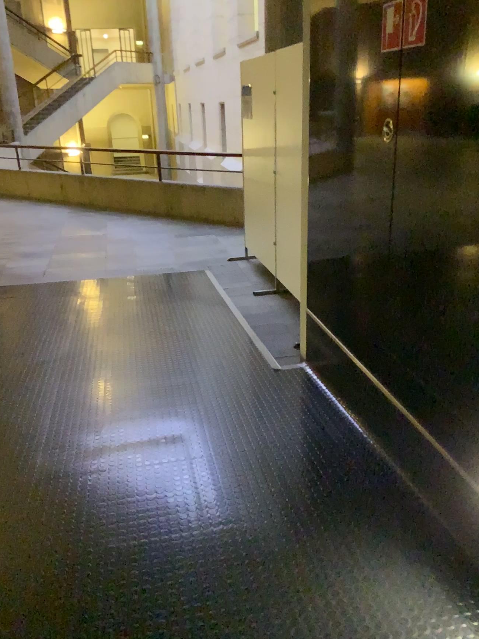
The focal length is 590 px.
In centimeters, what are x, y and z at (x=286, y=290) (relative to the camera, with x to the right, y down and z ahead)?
(39, -24, 491)

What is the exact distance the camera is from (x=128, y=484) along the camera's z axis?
2.23m

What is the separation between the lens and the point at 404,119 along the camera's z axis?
6.26 feet

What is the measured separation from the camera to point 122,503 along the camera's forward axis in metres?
2.12

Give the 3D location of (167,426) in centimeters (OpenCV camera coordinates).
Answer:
(-33, 49, 267)

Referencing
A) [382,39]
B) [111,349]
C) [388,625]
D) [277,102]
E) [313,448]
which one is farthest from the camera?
[277,102]

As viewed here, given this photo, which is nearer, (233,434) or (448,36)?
(448,36)

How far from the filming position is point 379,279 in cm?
224

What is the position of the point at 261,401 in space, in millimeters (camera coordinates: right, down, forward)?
(106, 405, 2894)

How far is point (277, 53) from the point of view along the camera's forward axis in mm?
4249

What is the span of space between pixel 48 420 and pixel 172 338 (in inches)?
48.4

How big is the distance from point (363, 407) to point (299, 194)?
225 cm

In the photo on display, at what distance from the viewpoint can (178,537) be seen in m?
1.93

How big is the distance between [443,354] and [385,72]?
3.21 ft

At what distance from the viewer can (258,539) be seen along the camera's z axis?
189cm

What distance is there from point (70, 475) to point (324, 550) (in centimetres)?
105

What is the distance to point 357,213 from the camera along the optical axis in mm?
2317

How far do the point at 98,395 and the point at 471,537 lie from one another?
1.90 metres

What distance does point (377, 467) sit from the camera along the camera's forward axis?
226cm

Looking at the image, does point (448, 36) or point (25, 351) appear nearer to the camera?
point (448, 36)

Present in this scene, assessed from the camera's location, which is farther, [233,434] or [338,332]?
[338,332]

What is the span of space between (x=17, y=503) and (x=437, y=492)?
149 centimetres

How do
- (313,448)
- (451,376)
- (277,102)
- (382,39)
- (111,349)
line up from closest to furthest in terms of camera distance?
1. (451,376)
2. (382,39)
3. (313,448)
4. (111,349)
5. (277,102)
